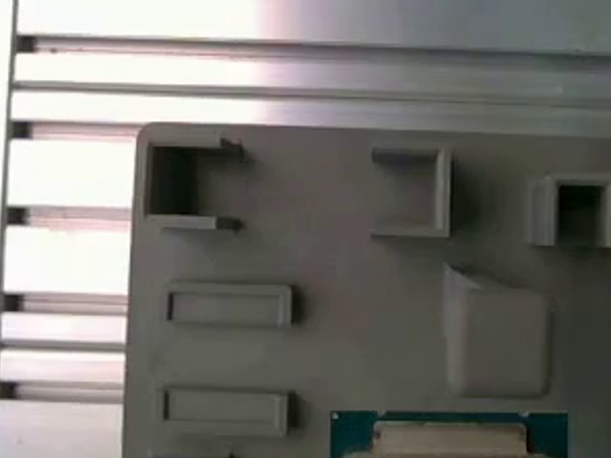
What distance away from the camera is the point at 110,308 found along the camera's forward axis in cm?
39.0

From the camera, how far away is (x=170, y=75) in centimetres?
38.6

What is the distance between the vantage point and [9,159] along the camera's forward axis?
0.40 metres

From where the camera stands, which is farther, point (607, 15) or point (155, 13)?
point (155, 13)

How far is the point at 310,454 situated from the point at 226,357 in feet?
0.19

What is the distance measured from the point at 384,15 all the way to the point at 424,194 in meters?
0.09

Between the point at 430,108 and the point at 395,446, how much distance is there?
243 millimetres

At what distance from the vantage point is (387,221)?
367 mm

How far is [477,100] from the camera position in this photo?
370mm

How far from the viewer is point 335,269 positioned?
0.37m

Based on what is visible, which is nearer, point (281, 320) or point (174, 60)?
point (281, 320)

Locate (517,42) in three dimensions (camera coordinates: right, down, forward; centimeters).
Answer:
(9.8, -8.6, 36.7)

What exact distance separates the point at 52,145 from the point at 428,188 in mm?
174

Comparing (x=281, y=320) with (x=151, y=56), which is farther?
(x=151, y=56)

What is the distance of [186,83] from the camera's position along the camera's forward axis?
38.5 cm

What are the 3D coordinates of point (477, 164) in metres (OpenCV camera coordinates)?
(0.078, -0.029, 0.363)

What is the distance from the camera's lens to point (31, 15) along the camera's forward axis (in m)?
0.39

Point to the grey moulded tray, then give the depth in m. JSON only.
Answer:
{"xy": [343, 283], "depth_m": 0.370}
